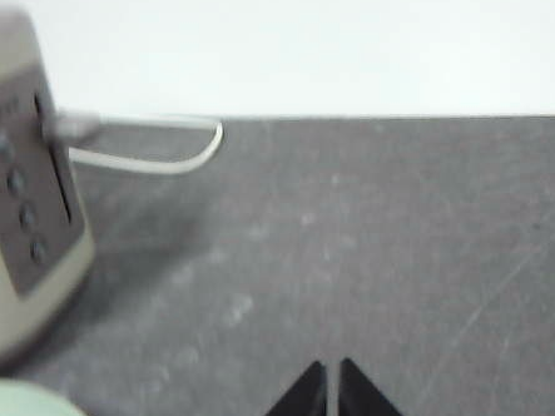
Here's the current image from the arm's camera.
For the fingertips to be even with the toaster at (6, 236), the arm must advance 18 cm.
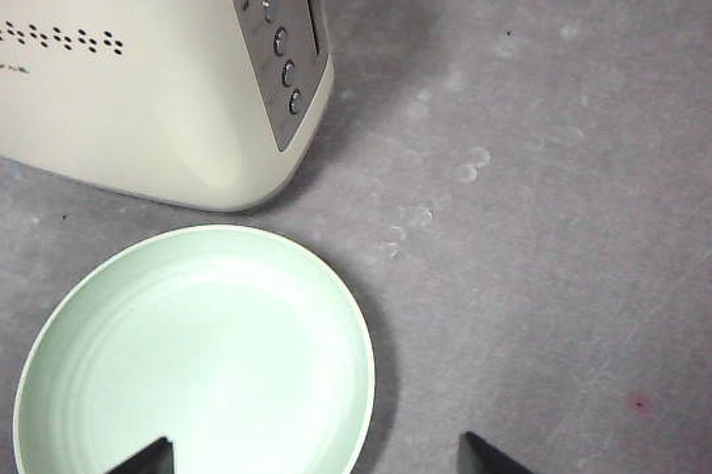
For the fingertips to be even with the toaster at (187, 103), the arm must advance 20 cm.
